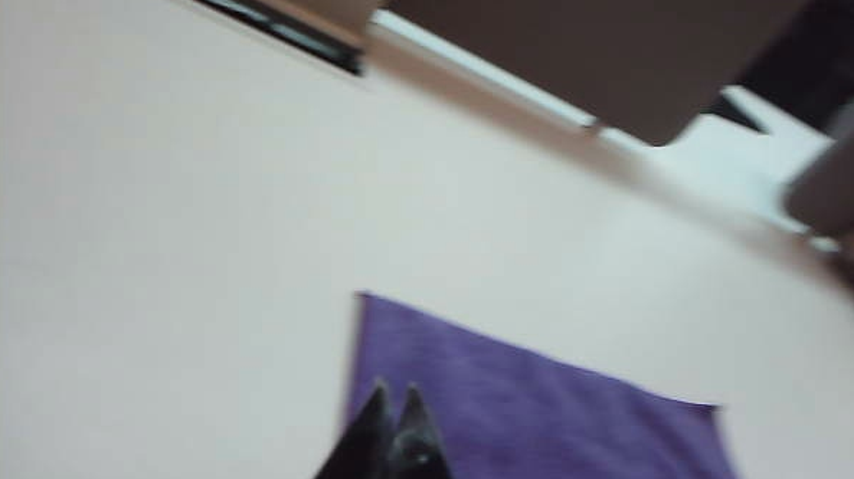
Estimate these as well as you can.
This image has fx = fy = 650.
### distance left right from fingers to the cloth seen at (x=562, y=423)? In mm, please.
right 69

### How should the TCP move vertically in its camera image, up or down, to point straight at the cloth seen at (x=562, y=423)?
down

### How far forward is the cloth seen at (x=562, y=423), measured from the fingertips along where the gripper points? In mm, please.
201

